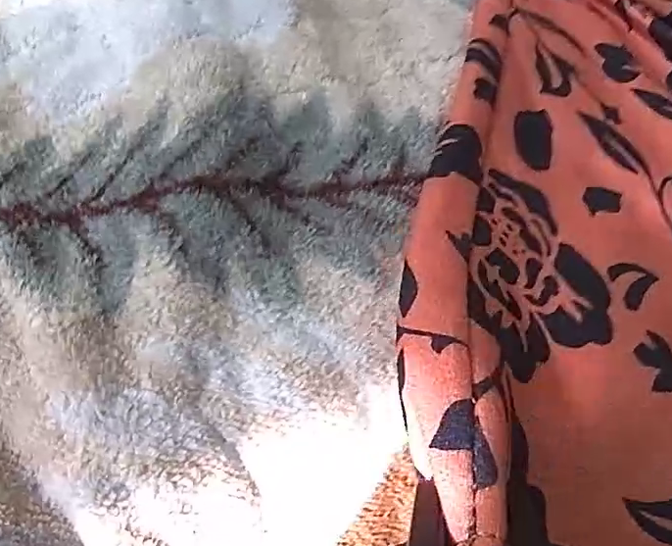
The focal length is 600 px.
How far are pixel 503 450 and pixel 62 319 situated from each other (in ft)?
0.335

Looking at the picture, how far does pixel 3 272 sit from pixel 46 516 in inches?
2.26

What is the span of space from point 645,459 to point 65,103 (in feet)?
0.634

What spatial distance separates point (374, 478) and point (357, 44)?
0.141m

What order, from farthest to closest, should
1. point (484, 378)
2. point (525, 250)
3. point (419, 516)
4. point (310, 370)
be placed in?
1. point (525, 250)
2. point (310, 370)
3. point (484, 378)
4. point (419, 516)

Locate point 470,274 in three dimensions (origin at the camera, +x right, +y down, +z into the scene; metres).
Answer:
(0.032, 0.000, 0.141)

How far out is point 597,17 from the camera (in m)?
0.246

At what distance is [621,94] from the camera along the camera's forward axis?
22.1 cm

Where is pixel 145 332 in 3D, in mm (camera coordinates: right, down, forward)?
(-45, 13, 135)

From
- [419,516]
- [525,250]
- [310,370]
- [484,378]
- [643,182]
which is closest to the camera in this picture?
[419,516]

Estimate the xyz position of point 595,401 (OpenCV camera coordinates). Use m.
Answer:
(0.070, 0.035, 0.150)

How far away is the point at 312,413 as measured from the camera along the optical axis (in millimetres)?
139

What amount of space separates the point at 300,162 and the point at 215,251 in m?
0.037

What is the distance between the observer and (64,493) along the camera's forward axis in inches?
4.66

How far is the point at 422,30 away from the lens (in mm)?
213

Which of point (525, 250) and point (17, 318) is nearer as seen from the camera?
point (17, 318)

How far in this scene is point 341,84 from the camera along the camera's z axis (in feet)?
0.600

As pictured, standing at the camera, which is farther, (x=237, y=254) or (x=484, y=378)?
(x=237, y=254)

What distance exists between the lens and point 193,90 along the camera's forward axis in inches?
6.45

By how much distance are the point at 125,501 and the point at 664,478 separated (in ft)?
0.466

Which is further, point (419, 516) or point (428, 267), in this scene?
point (428, 267)

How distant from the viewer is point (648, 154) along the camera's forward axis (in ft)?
0.682

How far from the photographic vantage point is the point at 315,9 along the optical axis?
0.197 m
